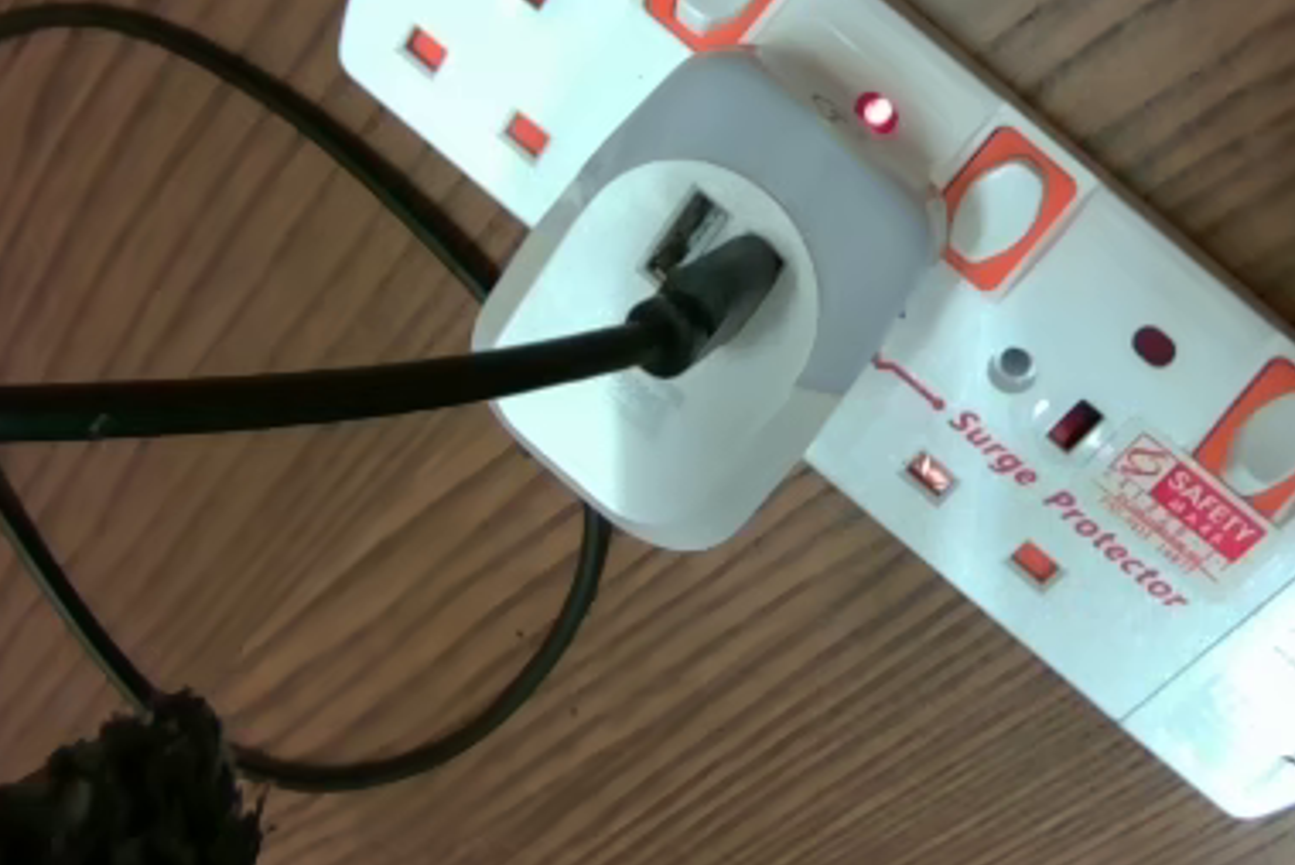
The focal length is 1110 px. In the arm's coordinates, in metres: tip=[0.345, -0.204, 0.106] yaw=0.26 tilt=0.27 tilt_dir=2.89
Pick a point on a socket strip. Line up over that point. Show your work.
Socket strip: pixel (1095, 432)
Going straight down, the gripper lands at: (939, 415)
Gap right in the picture ≈ 0.024 m
Gap up in the picture ≈ 0.000 m
Picture right, in the arm's axes = (cos(yaw), sin(yaw)) = (cos(0.26), sin(0.26)) = (0.966, 0.257)
Picture up, in the arm's axes = (-sin(yaw), cos(yaw)) = (-0.257, 0.966)
Move = gap right * picture right + gap up * picture up = 0.024 * (0.966, 0.257) + 0.000 * (-0.257, 0.966) = (0.023, 0.006) m
New position = tip + move = (0.345, -0.204) + (0.023, 0.006) = (0.368, -0.198) m
Distance to move = sqrt(0.023^2 + 0.006^2) = 0.024 m
Lined up before moving (within 0.02 m)? 0.024 >= 0.02, so no
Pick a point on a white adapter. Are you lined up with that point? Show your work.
White adapter: pixel (722, 165)
Going straight down, the gripper lands at: (939, 415)
Gap right in the picture ≈ -0.025 m
Gap up in the picture ≈ 0.043 m
Picture right, in the arm's axes = (cos(yaw), sin(yaw)) = (cos(0.26), sin(0.26)) = (0.966, 0.257)
Picture up, in the arm's axes = (-sin(yaw), cos(yaw)) = (-0.257, 0.966)
Move = gap right * picture right + gap up * picture up = -0.025 * (0.966, 0.257) + 0.043 * (-0.257, 0.966) = (-0.035, 0.035) m
New position = tip + move = (0.345, -0.204) + (-0.035, 0.035) = (0.310, -0.169) m
Distance to move = sqrt((-0.035)^2 + 0.035^2) = 0.049 m
Lined up (within 0.02 m)? 0.049 >= 0.02, so no
